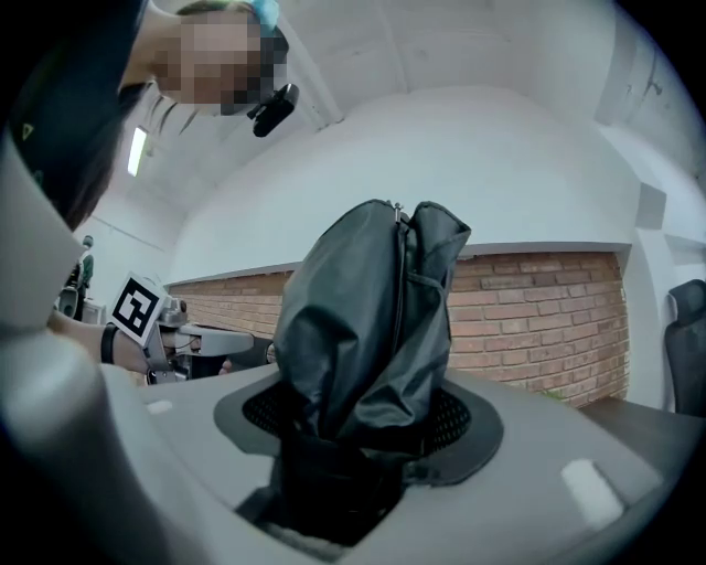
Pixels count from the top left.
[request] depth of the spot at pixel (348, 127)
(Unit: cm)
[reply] 100.8
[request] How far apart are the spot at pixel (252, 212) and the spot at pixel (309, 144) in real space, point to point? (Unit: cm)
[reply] 73.7
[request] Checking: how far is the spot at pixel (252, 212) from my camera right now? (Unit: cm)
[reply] 108.7
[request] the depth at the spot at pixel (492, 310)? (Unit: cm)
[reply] 50.0
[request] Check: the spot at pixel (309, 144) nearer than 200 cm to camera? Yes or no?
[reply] Yes
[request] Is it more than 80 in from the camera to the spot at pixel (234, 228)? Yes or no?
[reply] No
